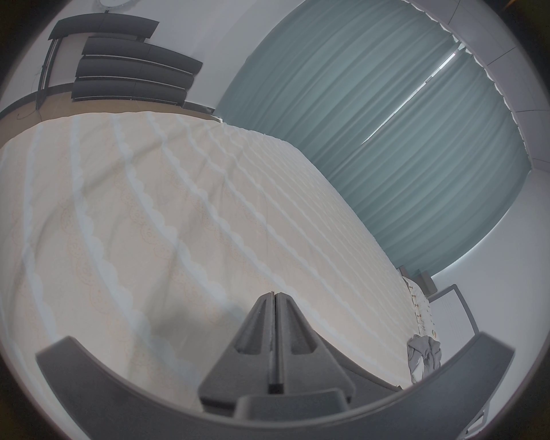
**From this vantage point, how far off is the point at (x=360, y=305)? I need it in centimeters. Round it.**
31

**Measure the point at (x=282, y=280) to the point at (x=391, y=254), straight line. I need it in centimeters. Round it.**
169

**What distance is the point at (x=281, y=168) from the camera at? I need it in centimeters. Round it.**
52

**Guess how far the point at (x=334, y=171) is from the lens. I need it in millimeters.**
1321

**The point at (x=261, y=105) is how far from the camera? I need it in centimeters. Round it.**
140

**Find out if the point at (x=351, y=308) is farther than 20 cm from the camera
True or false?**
true

